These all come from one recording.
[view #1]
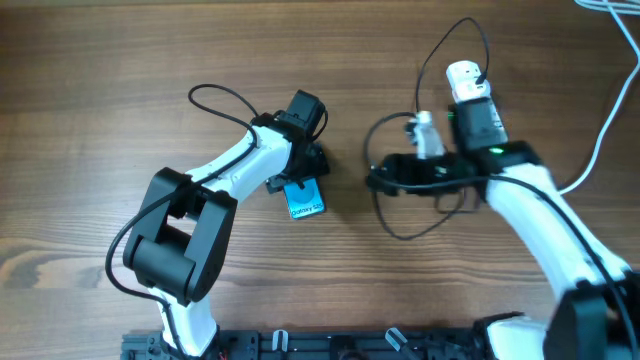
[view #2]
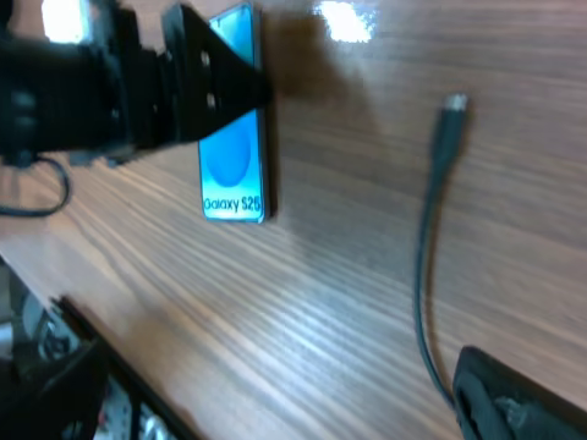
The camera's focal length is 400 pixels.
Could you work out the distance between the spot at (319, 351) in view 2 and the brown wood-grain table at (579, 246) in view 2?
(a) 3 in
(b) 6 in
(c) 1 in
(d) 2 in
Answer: (b)
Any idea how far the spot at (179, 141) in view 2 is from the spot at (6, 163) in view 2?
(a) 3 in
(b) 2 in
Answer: (a)
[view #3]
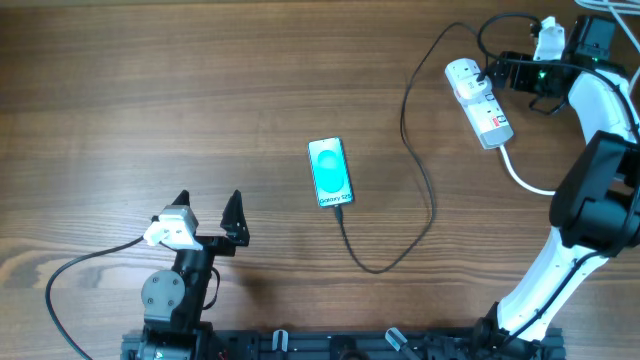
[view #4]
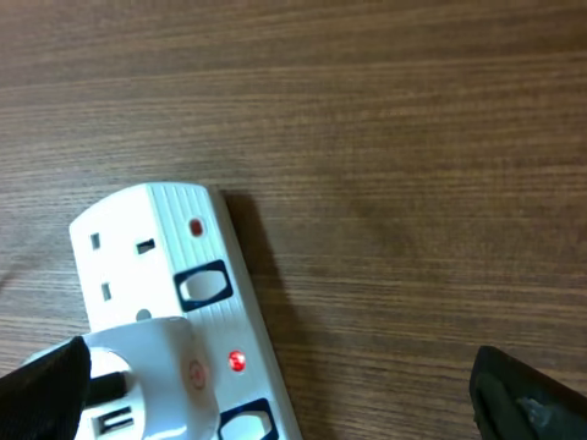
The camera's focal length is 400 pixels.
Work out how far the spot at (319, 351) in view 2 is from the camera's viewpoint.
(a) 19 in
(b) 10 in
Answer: (b)
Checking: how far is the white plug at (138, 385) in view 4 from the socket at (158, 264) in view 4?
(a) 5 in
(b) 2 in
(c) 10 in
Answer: (b)
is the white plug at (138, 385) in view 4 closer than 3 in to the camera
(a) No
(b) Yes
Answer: (a)
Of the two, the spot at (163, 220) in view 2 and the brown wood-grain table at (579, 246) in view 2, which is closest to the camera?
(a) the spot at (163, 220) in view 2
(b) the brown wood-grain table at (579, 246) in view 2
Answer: (b)
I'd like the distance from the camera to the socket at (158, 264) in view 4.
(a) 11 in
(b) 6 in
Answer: (b)
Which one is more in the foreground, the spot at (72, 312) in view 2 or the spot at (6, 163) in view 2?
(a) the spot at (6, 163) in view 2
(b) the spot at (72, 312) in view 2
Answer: (a)
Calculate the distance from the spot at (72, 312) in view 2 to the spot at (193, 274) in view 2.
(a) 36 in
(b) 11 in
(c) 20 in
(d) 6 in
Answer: (b)
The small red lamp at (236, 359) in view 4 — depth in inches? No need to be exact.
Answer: 6 in
